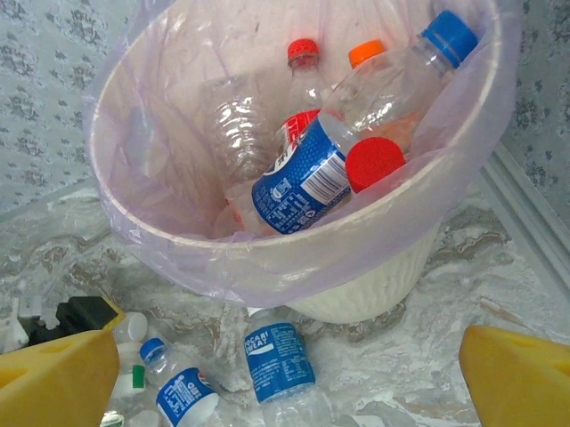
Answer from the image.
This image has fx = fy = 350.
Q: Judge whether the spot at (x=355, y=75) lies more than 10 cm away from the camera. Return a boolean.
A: True
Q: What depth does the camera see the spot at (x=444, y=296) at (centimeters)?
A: 40.1
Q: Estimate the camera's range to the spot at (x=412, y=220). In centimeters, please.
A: 16.8
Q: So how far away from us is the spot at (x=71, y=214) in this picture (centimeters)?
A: 65.0
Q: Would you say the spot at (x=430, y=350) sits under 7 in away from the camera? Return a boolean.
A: False
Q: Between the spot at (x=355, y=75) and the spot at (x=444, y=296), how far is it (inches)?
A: 11.2
